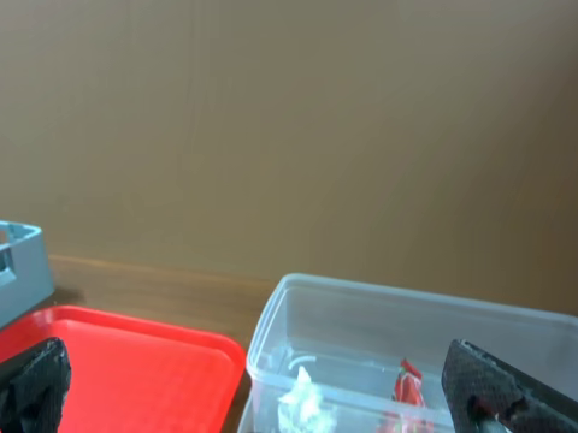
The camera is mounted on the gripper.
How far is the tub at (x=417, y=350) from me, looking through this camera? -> I'd estimate 459 millimetres.
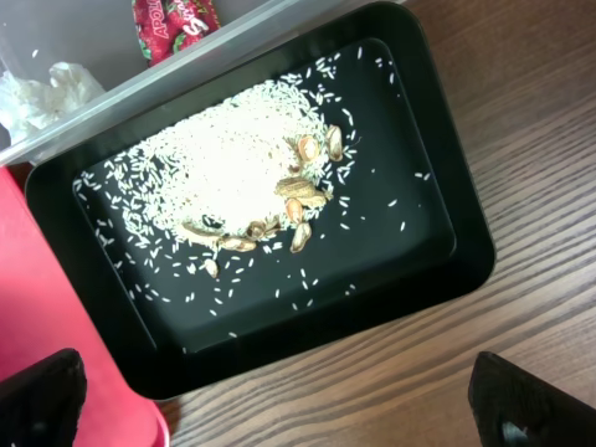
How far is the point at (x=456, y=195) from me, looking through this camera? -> I'd estimate 272 millimetres.
